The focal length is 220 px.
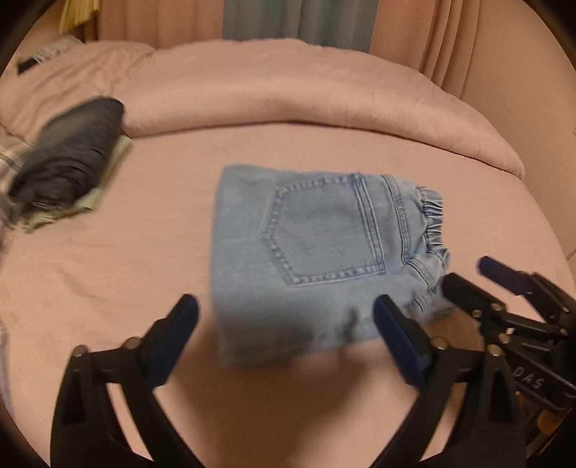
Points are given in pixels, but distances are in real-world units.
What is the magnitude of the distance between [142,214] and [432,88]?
1025mm

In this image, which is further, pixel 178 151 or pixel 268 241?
pixel 178 151

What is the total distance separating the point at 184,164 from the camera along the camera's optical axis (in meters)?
0.28

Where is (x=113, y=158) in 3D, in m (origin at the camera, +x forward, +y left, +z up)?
(0.258, 0.283, 0.122)

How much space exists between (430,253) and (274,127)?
12.52 inches

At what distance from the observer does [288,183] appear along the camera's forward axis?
0.21 metres

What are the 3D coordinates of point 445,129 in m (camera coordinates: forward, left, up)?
(0.370, -0.362, 0.242)

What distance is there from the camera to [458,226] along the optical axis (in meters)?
0.25

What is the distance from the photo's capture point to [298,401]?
13.0 cm

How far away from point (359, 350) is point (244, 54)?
2.703 ft

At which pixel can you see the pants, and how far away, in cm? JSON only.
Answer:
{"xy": [324, 252], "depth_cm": 19.8}

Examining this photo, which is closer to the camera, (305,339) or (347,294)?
(305,339)

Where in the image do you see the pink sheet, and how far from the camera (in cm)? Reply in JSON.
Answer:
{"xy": [107, 273], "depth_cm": 17.2}

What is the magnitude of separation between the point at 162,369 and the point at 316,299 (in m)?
0.12

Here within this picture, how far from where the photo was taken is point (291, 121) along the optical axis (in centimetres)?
37.5

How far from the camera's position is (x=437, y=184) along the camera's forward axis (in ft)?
1.01

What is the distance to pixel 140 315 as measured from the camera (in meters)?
0.15

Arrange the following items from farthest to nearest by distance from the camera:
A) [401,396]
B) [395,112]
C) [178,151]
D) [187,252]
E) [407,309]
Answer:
1. [395,112]
2. [178,151]
3. [187,252]
4. [407,309]
5. [401,396]

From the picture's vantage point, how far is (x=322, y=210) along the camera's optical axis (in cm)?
20.2
